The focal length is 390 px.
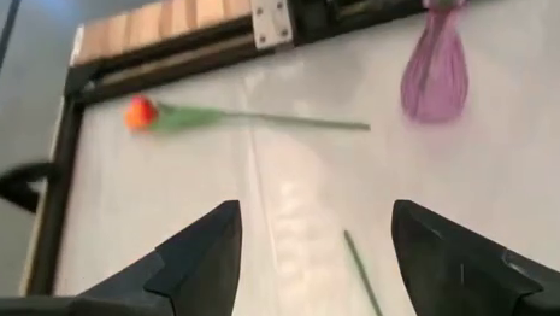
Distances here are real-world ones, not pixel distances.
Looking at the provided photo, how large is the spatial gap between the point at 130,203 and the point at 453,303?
1.482 feet

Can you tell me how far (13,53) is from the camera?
2.178 m

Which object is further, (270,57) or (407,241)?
(270,57)

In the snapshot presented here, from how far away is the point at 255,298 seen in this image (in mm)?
384

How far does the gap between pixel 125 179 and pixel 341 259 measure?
28.6cm

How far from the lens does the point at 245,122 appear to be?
19.10 inches

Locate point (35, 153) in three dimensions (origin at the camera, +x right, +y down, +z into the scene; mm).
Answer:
(-1123, -20, 1779)

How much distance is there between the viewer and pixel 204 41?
0.555 m

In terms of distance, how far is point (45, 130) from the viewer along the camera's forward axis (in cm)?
183.3

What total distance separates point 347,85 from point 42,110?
75.00 inches

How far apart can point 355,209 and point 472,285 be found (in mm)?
335

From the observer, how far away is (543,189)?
36.2cm

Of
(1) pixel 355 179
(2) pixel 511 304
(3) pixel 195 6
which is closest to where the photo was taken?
(2) pixel 511 304

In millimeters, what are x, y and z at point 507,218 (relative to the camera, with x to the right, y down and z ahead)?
(211, 56, 359)

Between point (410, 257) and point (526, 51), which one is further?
point (526, 51)

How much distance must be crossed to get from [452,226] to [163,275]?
0.062 m

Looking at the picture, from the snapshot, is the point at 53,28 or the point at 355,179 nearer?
the point at 355,179

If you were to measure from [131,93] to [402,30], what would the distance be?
0.381 m

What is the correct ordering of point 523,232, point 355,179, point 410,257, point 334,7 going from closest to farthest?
point 410,257
point 523,232
point 355,179
point 334,7

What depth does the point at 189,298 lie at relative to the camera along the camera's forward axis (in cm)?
6.5

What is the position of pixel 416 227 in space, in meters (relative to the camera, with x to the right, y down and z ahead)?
(0.031, 0.016, 0.089)

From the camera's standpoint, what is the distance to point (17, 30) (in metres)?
2.272

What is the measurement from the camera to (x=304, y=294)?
37.4 centimetres
